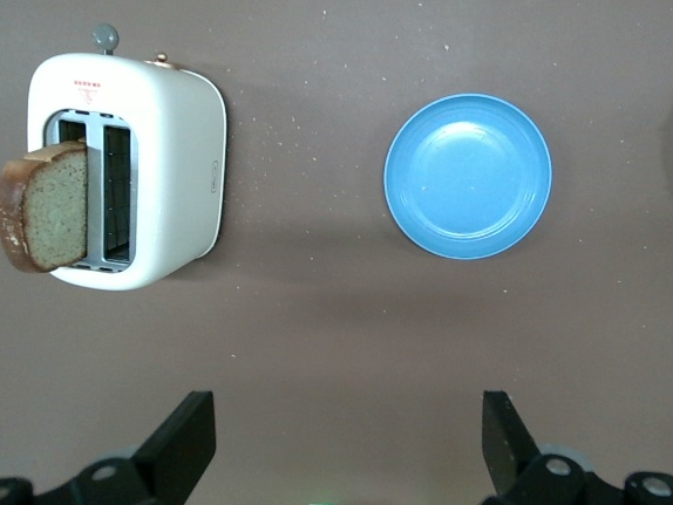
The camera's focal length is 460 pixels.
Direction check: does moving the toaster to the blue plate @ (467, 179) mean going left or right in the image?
right
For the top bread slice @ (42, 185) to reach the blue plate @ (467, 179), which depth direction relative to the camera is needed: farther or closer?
farther
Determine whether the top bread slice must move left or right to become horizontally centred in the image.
right
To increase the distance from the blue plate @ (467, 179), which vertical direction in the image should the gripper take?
down
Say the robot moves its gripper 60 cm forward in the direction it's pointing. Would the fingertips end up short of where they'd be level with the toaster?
no
